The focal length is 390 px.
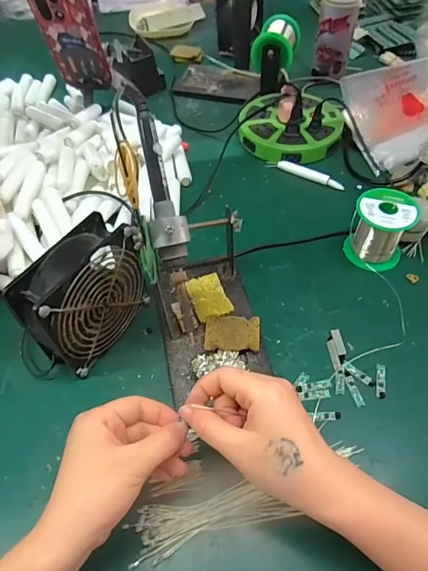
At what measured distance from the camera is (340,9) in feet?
2.180

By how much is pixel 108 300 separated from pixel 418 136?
1.706ft

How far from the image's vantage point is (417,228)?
46.9cm

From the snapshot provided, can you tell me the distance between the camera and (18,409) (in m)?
0.386

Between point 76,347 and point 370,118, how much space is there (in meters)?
0.525

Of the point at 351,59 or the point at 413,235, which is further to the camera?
the point at 351,59

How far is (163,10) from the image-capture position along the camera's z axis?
2.996ft

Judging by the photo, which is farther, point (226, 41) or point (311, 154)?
point (226, 41)

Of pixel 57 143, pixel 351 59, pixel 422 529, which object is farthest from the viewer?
pixel 351 59

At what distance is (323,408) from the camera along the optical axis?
0.367 m

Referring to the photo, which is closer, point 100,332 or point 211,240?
point 100,332

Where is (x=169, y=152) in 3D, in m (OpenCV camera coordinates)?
(-0.065, -0.195, 0.600)

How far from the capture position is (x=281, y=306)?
0.451 m

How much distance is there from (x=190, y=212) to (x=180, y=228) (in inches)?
9.79

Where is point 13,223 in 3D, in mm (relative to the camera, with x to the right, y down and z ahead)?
(-231, -70, 470)

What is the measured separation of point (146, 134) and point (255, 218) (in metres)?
0.255

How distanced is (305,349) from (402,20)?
0.835 metres

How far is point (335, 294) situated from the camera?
1.495ft

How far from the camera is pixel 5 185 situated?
0.503 m

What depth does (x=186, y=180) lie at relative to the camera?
1.908 feet

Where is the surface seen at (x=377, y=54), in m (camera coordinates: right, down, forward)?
(0.321, -0.448, 0.783)

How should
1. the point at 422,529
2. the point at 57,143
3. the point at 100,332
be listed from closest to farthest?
the point at 422,529, the point at 100,332, the point at 57,143
